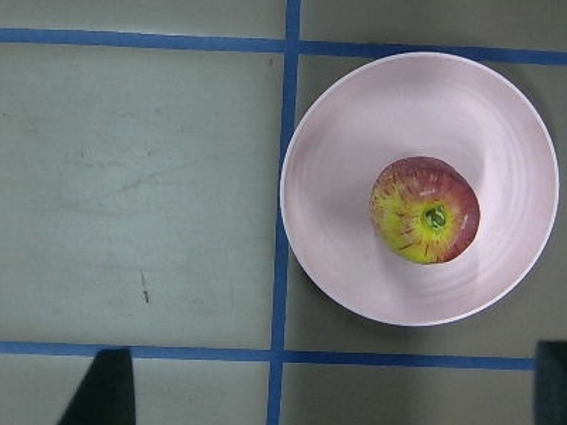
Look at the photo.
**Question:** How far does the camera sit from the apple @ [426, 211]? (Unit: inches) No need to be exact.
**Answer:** 17 inches

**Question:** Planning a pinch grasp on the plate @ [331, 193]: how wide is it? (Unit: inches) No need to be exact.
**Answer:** 8 inches

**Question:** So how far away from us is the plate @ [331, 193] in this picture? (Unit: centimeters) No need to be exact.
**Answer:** 49 centimeters

